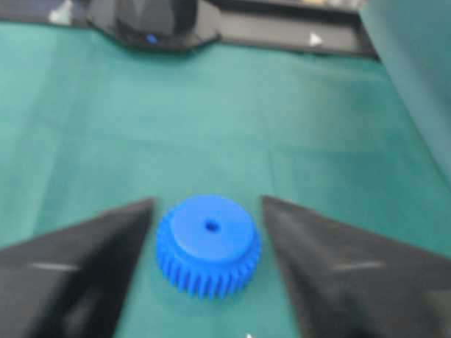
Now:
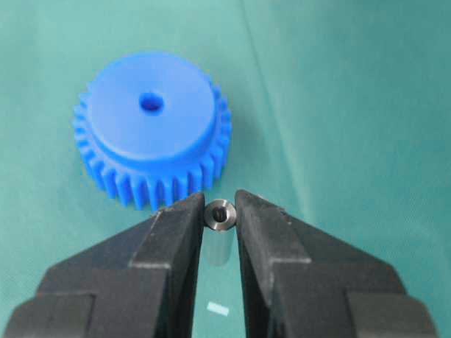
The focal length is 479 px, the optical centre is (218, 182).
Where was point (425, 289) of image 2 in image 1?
out of view
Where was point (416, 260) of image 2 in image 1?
out of view
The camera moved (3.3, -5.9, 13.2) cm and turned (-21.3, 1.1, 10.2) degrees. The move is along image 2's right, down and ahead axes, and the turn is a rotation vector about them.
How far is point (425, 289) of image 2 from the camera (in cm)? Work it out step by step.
Match in image 1: out of view, so can't triangulate
Depth by eye ≈ 26.1 cm
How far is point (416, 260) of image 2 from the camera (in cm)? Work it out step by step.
Match in image 1: out of view, so can't triangulate
Depth by eye ≈ 26.8 cm
